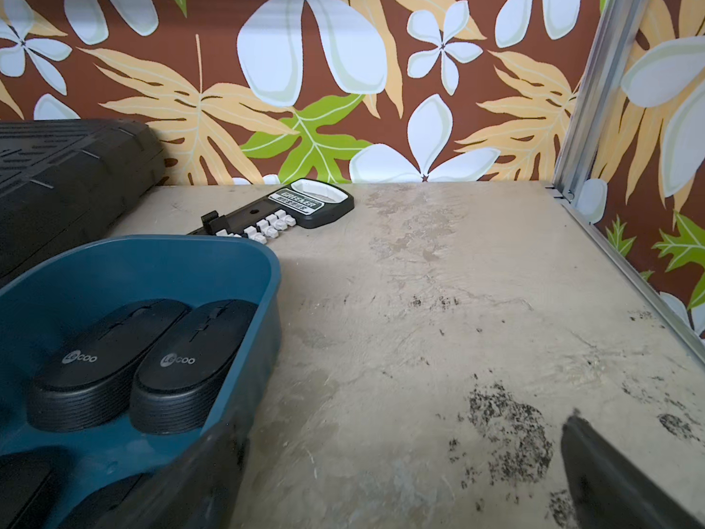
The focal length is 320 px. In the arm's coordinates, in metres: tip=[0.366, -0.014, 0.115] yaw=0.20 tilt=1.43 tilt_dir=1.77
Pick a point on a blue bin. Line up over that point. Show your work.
Blue bin: pixel (28, 308)
Going straight down, the gripper lands: below the image
Error right in the image ≈ -0.235 m
Error up in the image ≈ 0.099 m
Image right, in the arm's axes = (cos(yaw), sin(yaw)) = (cos(0.20), sin(0.20)) = (0.980, 0.199)
Image up, in the arm's axes = (-sin(yaw), cos(yaw)) = (-0.199, 0.980)
Move = error right × image right + error up × image up = -0.235 × (0.980, 0.199) + 0.099 × (-0.199, 0.980) = (-0.250, 0.050) m
Target = tip + move = (0.366, -0.014) + (-0.250, 0.050) = (0.116, 0.036) m
Length of the move = √((-0.250)² + 0.050²) = 0.255 m
Lined up before moving (within 0.02 m)? 0.255 ≥ 0.02, so no
